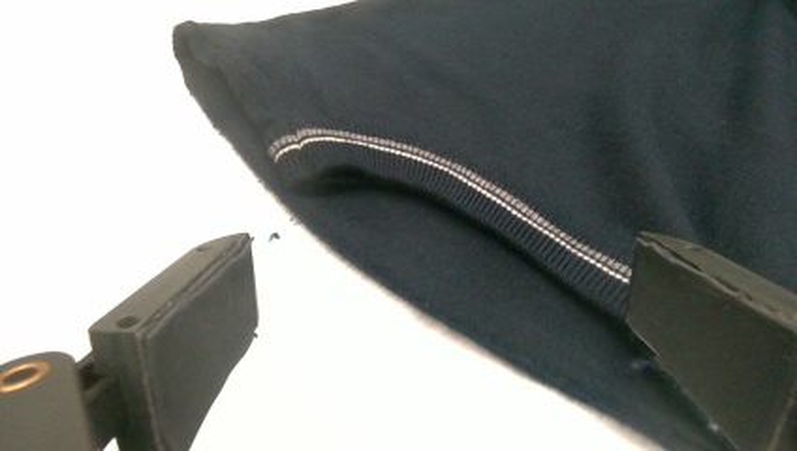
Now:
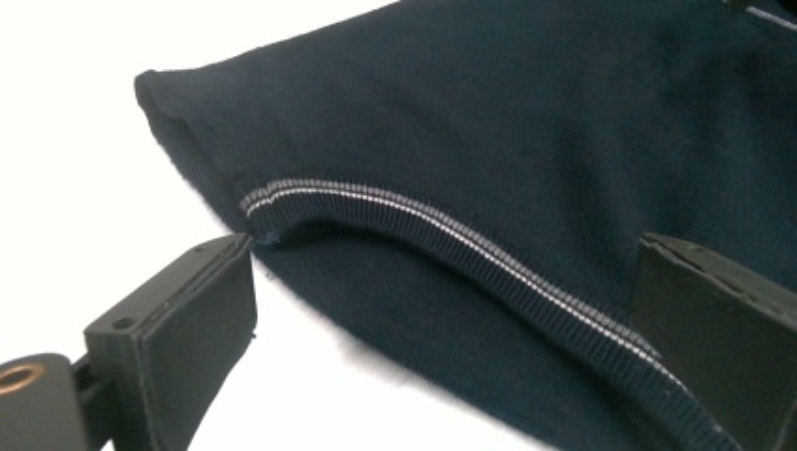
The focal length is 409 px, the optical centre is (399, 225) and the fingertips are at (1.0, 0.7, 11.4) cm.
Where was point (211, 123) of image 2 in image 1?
[245, 72]
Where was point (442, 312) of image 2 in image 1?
[466, 264]
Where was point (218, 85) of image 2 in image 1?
[254, 40]
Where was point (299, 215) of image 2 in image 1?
[328, 161]
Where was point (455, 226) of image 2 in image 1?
[482, 183]
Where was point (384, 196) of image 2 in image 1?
[412, 151]
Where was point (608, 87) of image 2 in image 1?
[641, 68]
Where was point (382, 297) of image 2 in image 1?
[407, 246]
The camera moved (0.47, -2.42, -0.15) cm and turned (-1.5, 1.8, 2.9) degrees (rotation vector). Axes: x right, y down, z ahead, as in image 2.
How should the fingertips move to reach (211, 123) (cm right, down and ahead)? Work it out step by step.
Same point in image 1: (245, 72)
Lens distortion: small
Without the rotation = (245, 72) rotated by (1.5, -1.8, -2.9) degrees = (220, 66)
Parallax in y = 66 − 123 = -57 px
Pixels from centre = 66 − 225 = -159 px
Depth = (focal length × move down − pixels from centre × move ahead) ÷ parallax = (409 × (-2.42) − (-159) × (-0.15)) ÷ (-57) = (-989.78 − 23.85) ÷ (-57) = -1013.63 ÷ (-57) = 17.8 cm
Right of the camera = (x − centre x) × depth ÷ focal length = (211 − 399) × 17.8 ÷ 409 = -8.2 cm
Down from the camera = (y − centre y) × depth ÷ focal length = (123 − 225) × 17.8 ÷ 409 = -4.4 cm
Offset = (right, down, depth) − fingertips = (-8.2, -4.4, 17.8) − (1.0, 0.7, 11.4) = (-9.2, -5.1, 6.4) cm
Between the fingers? no
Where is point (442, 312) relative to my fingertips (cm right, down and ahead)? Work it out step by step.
Same point in image 1: (466, 264)
Lens distortion: small
Without the rotation = (466, 264) rotated by (1.5, -1.8, -2.9) degrees = (454, 250)
Parallax in y = 250 − 312 = -62 px
Pixels from centre = 250 − 225 = 25 px
Depth = (focal length × move down − pixels from centre × move ahead) ÷ parallax = (409 × (-2.42) − 25 × (-0.15)) ÷ (-62) = (-989.78 − (-3.75)) ÷ (-62) = -986.03 ÷ (-62) = 15.9 cm
Right of the camera = (x − centre x) × depth ÷ focal length = (442 − 399) × 15.9 ÷ 409 = 1.7 cm
Down from the camera = (y − centre y) × depth ÷ focal length = (312 − 225) × 15.9 ÷ 409 = 3.4 cm
Offset = (right, down, depth) − fingertips = (1.7, 3.4, 15.9) − (1.0, 0.7, 11.4) = (0.7, 2.7, 4.5) cm
Between the fingers? no
